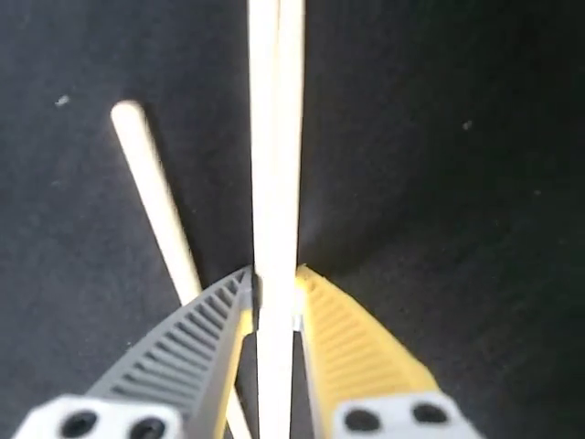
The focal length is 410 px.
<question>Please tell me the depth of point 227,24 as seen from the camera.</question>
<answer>It's roughly 0.101 m from the lens.</answer>
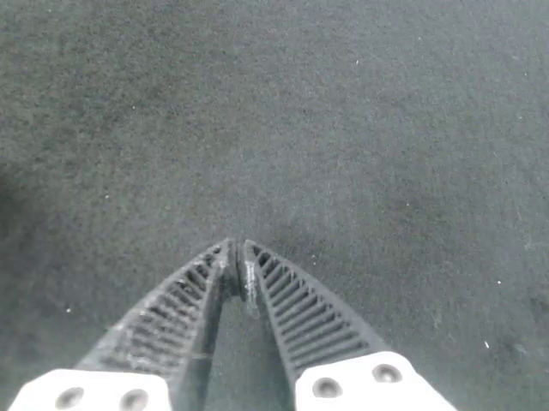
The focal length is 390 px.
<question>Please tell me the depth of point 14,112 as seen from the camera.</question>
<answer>It's roughly 0.171 m from the lens.</answer>
